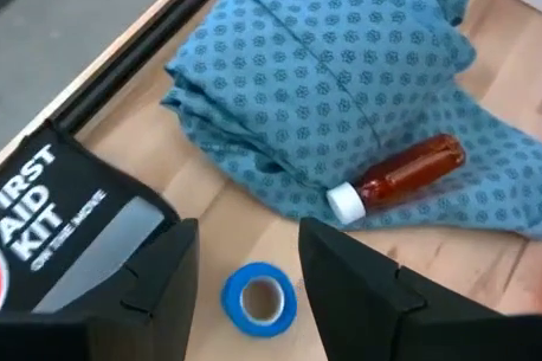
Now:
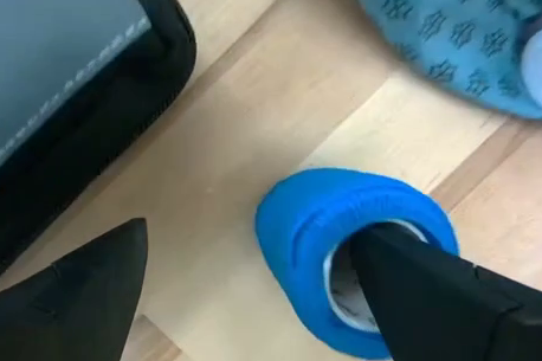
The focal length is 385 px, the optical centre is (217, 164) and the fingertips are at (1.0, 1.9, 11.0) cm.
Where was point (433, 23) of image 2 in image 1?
[279, 196]
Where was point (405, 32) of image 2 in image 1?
[269, 201]
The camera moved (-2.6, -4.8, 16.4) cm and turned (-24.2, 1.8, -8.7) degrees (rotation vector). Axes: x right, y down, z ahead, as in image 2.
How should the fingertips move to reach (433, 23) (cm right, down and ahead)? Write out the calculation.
In image 1: (279, 196)
Lens distortion: small
With the camera's turn undone = (279, 196) rotated by (24.2, -1.8, 8.7) degrees = (276, 38)
Shift in x = 276 - 433 = -157 px
Pixels from centre = 276 - 217 = 59 px
Depth = (focal length · move right - pixels from centre · move ahead) / shift = (385 · (-2.6) - 59 · 16.4) / (-157) = (-1001 - 967.6) / (-157) = -1968.6 / (-157) = 12.5 cm
Right of the camera = (x - centre x) · depth / focal length = (433 - 217) · 12.5 / 385 = 7.0 cm
Down from the camera = (y - centre y) · depth / focal length = (23 - 164) · 12.5 / 385 = -4.6 cm
Offset = (right, down, depth) - fingertips = (7.0, -4.6, 12.5) - (1.0, 1.9, 11.0) = (6.0, -6.5, 1.5) cm
Would closing now pinch that exact spot? no
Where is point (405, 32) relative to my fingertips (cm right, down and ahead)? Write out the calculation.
In image 1: (269, 201)
Lens distortion: small
With the camera's turn undone = (269, 201) rotated by (24.2, -1.8, 8.7) degrees = (265, 42)
Shift in x = 265 - 405 = -140 px
Pixels from centre = 265 - 217 = 48 px
Depth = (focal length · move right - pixels from centre · move ahead) / shift = (385 · (-2.6) - 48 · 16.4) / (-140) = (-1001 - 787.2) / (-140) = -1788.2 / (-140) = 12.8 cm
Right of the camera = (x - centre x) · depth / focal length = (405 - 217) · 12.8 / 385 = 6.3 cm
Down from the camera = (y - centre y) · depth / focal length = (32 - 164) · 12.8 / 385 = -4.4 cm
Offset = (right, down, depth) - fingertips = (6.3, -4.4, 12.8) - (1.0, 1.9, 11.0) = (5.3, -6.3, 1.8) cm
Would closing now pinch that exact spot? no
